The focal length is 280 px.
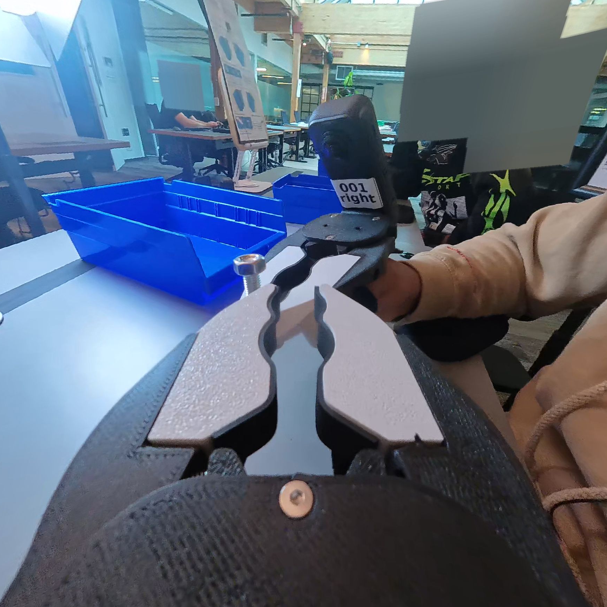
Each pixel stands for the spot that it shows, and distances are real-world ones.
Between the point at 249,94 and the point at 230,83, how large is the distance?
161 millimetres

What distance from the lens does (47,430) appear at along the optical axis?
8.61 inches

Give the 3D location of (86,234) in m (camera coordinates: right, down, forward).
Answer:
(-0.320, -0.101, 0.408)

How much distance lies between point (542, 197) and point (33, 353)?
1.26 meters

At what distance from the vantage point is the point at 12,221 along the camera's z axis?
193.6cm

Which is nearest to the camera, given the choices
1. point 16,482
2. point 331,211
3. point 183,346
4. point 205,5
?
point 183,346

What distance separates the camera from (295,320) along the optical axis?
0.17m

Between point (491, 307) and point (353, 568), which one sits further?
point (491, 307)

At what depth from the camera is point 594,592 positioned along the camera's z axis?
6.57 inches

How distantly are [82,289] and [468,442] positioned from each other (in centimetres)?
48.0

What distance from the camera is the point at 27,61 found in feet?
1.50

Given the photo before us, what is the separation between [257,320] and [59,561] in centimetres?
7.1

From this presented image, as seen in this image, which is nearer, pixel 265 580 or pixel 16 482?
pixel 265 580

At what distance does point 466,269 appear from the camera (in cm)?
31.0

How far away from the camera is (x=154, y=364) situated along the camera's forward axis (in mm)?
286

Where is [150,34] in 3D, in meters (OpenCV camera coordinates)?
(-2.562, -4.479, 4.686)

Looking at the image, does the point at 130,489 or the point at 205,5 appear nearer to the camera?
the point at 130,489

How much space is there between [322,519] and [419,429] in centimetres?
3.1

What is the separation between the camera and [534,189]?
0.74 meters

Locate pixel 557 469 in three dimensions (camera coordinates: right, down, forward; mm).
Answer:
(197, 129, 221)

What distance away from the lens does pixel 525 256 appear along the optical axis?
0.33 meters

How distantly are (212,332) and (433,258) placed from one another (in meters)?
0.28

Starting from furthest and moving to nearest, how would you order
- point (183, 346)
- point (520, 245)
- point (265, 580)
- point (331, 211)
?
point (331, 211)
point (520, 245)
point (183, 346)
point (265, 580)
